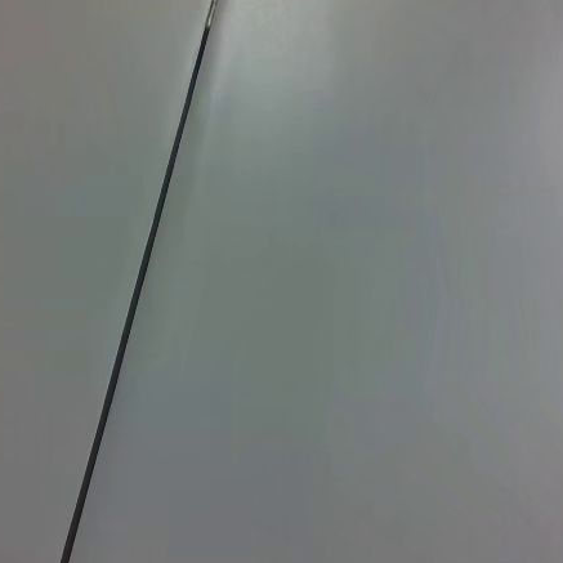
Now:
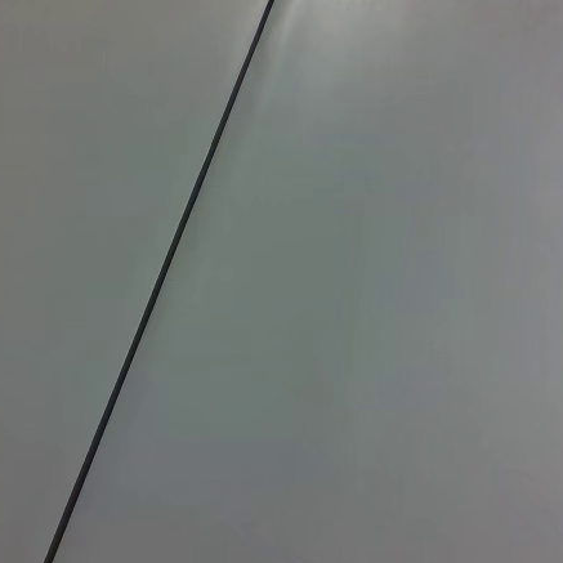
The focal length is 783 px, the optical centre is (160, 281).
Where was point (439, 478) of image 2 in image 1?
[433, 536]
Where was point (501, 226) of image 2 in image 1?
[455, 262]
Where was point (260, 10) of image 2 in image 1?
[187, 79]
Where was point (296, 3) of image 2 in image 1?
[222, 67]
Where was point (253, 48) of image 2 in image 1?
[184, 116]
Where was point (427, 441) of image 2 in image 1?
[414, 498]
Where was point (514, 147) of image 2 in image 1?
[456, 181]
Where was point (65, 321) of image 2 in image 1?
[19, 423]
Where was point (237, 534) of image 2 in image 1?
out of view
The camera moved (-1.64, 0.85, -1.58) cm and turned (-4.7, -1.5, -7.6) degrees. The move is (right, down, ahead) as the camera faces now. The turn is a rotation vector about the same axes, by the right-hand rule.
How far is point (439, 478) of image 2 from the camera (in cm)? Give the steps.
In image 1: (433, 536)
Lens distortion: small
Without the rotation = (433, 536) rotated by (4.7, 1.5, 7.6) degrees = (418, 503)
Parallax in y = 503 - 478 = 25 px
Pixels from centre = 503 - 281 = 222 px
Depth = (focal length × move down - pixels from centre × move ahead) / parallax = (783 × 0.85 - 222 × (-1.58)) / 25 = (665.55 - (-350.76)) / 25 = 1016.31 / 25 = 40.7 cm
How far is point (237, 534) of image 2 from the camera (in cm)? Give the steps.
In image 1: out of view, so can't triangulate
Estimated depth ≈ 40.1 cm
